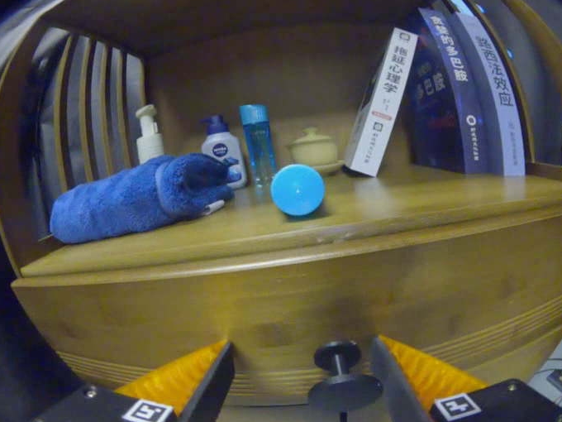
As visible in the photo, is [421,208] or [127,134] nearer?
[421,208]

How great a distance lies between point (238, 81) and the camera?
1.458 feet

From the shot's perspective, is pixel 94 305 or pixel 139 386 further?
pixel 94 305

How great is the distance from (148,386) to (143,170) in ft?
0.587

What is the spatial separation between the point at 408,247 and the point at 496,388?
87 millimetres

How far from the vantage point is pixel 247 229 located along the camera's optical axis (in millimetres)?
155

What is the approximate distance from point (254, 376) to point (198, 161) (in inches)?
7.97

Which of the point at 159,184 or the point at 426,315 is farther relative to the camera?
the point at 159,184

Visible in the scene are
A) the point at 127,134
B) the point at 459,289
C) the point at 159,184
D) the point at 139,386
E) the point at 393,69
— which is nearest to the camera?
the point at 139,386

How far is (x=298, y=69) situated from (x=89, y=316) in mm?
509

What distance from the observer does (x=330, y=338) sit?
132mm

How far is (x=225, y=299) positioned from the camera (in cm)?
13.1

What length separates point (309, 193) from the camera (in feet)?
0.503

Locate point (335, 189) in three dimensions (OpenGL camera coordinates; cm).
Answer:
(5.0, 2.4, -25.0)

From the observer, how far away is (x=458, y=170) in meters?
0.266

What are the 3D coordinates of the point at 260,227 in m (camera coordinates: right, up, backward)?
(-0.011, -0.011, -0.152)

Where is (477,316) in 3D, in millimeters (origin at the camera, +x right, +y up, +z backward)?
(127, -74, -128)

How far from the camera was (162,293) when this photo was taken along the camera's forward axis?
133 mm

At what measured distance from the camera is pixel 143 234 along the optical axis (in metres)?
0.200

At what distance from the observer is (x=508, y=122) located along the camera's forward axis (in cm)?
19.7

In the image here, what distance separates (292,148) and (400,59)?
21.3 cm

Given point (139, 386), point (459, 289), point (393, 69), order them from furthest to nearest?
point (393, 69)
point (459, 289)
point (139, 386)

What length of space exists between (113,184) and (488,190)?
29.6cm
